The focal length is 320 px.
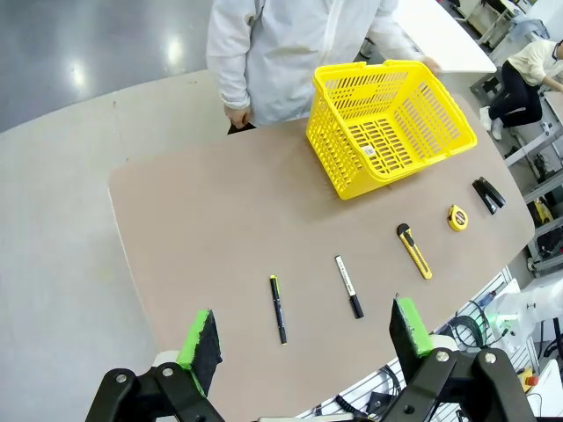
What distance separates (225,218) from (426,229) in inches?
19.09

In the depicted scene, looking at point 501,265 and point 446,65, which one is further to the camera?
point 446,65

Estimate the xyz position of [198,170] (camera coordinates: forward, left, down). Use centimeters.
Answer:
(64.7, 17.3, -9.4)

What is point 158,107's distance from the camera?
1.672 meters

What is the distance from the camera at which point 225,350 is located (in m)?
0.538

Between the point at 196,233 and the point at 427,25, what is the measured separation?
1380 mm

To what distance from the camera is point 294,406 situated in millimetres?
527

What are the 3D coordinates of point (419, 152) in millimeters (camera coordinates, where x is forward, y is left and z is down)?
(780, -366, -166)

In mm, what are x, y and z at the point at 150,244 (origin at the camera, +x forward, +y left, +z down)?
(571, 248, 56)

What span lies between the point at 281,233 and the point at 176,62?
1697 mm

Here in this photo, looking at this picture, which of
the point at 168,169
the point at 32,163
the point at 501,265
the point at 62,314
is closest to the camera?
the point at 168,169

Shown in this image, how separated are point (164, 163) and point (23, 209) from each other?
49.73 inches

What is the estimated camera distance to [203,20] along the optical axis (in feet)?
6.654

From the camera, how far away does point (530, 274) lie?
197.6 cm

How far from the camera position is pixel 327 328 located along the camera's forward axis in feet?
1.960

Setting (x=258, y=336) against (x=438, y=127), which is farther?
(x=438, y=127)

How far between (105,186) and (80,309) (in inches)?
24.09

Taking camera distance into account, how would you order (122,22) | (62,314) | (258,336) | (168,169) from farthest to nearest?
(122,22) → (62,314) → (168,169) → (258,336)

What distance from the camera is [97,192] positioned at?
140.7 cm

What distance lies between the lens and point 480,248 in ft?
2.520

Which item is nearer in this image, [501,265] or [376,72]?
[376,72]

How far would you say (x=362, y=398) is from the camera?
2.289 ft

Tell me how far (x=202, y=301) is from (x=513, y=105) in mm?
2856
